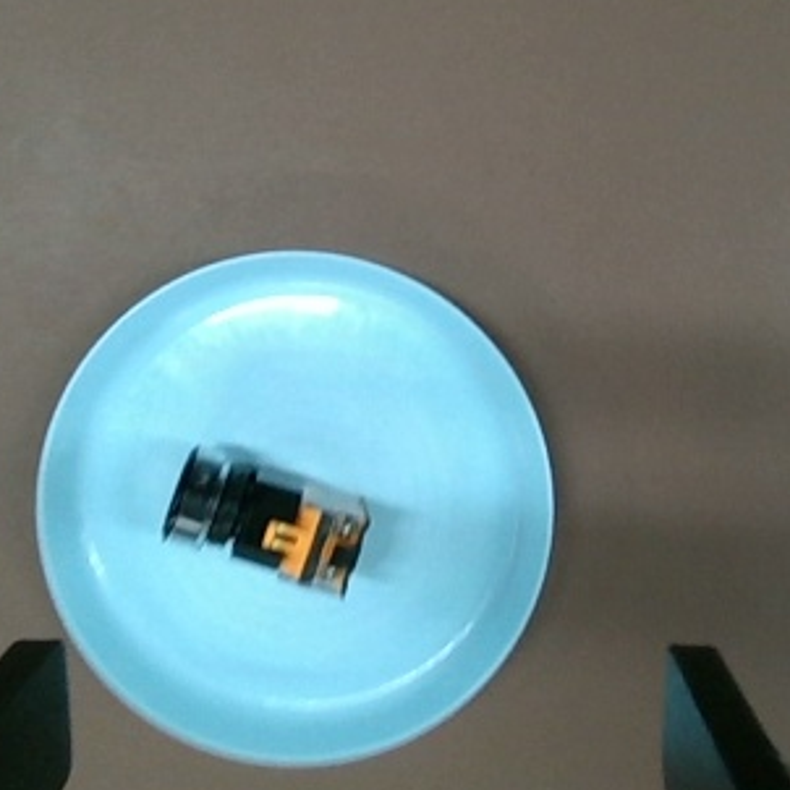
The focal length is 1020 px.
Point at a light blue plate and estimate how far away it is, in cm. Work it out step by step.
Position in the image: (325, 364)
Endpoints: (40, 508), (553, 508)
Size in the image = 553 - 40 = 513 px
Actual size ≈ 18.7 cm
Depth = focal length × actual size / size in the image = 1020 × 18.7 / 513 = 37.2 cm
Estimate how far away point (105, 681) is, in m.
0.368
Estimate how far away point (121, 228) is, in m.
0.382
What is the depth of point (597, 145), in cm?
37.9
